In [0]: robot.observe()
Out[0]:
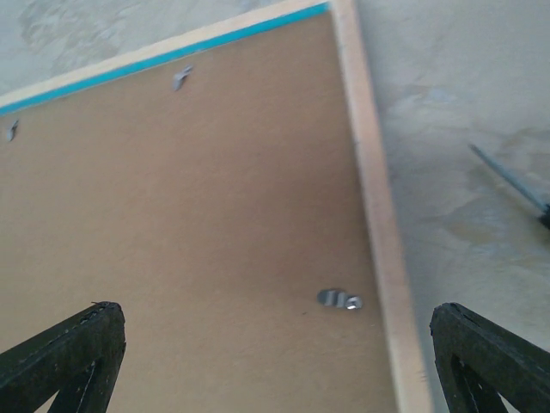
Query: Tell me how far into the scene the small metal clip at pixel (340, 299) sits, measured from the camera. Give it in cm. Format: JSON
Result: {"result_cm": 18.3}
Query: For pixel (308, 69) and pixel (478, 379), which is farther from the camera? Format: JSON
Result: {"result": "pixel (308, 69)"}
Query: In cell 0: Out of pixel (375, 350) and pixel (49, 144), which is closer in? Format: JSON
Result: {"result": "pixel (375, 350)"}
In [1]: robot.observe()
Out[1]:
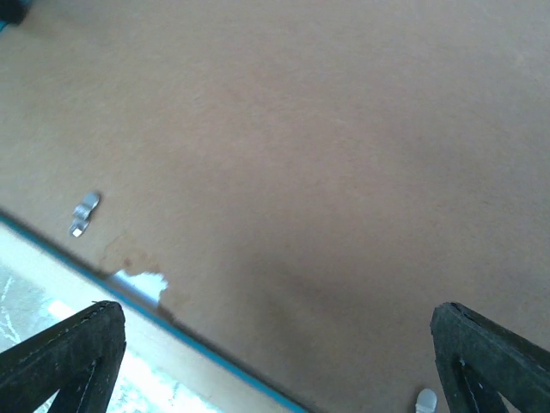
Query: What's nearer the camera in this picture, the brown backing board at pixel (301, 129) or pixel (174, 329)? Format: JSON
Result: {"result": "pixel (174, 329)"}
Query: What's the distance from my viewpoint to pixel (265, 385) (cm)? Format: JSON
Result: {"result_cm": 15.2}
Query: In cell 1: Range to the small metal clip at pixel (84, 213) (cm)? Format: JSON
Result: {"result_cm": 17.4}
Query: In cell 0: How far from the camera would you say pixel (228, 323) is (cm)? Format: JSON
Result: {"result_cm": 20.0}
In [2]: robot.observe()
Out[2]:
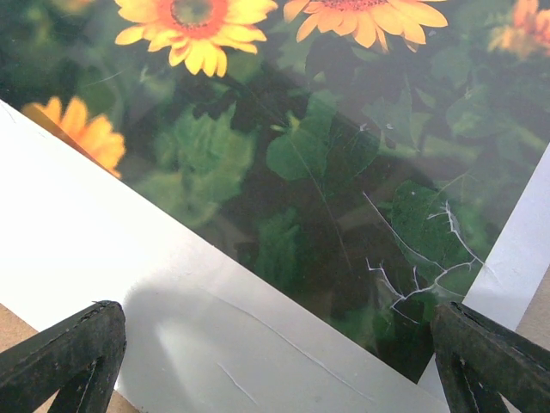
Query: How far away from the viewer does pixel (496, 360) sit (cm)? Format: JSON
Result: {"result_cm": 6.8}
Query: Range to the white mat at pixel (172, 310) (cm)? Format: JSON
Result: {"result_cm": 10.2}
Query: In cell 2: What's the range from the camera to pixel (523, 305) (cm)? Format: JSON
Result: {"result_cm": 10.0}
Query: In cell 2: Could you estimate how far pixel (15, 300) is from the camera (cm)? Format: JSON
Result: {"result_cm": 10.4}
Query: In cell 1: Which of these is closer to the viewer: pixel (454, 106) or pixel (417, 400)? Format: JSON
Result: {"result": "pixel (417, 400)"}
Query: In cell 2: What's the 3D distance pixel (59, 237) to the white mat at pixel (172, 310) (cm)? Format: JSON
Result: {"result_cm": 4.3}
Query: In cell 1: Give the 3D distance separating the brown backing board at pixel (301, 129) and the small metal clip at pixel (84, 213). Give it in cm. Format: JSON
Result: {"result_cm": 12.2}
